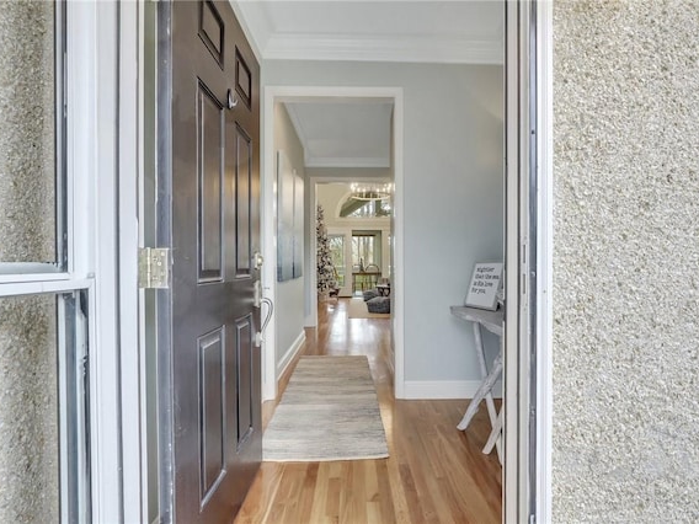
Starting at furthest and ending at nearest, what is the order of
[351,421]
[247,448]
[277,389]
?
[277,389], [351,421], [247,448]

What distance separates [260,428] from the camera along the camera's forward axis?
5.92ft

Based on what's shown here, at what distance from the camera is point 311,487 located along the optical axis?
1.71 m

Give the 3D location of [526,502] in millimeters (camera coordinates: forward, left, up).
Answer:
(860, -420, -570)

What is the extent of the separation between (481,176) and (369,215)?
9.36 m

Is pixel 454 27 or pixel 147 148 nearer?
pixel 147 148

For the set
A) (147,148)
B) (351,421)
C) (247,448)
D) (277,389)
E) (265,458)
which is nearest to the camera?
(147,148)

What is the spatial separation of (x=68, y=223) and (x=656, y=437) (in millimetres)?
1398

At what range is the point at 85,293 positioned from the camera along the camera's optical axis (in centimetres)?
79

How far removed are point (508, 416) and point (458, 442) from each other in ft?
4.48

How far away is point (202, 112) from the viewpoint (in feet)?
3.81

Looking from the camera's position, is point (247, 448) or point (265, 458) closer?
point (247, 448)

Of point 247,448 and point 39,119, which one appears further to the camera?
point 247,448

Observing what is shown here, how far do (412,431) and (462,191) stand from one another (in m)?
1.75

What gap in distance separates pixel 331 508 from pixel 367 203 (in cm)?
1083

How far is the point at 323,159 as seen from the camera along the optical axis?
5558 millimetres

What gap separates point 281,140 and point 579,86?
2.96 metres

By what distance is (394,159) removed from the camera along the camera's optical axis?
300 cm

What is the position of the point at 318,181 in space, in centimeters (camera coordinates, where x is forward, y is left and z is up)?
(564, 47, 124)

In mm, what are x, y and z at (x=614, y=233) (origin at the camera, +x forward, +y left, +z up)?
(851, -627, 68)

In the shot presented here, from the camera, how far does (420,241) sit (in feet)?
9.22

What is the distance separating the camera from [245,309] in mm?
1560

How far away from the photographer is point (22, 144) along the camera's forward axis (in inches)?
27.6
